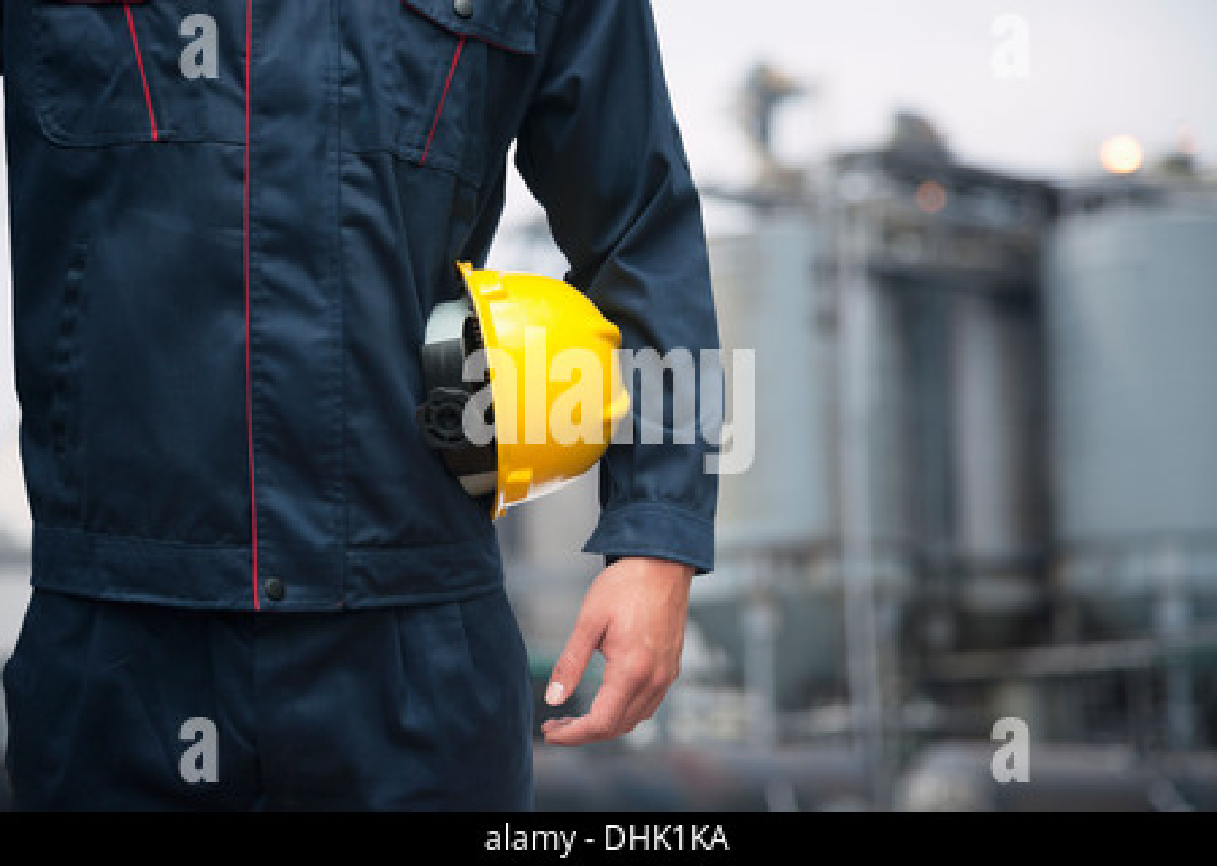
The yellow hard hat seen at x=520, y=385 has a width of 0.2 metres.
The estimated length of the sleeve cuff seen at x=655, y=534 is 0.1 metres.
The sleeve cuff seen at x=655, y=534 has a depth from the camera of 1.9 metres.
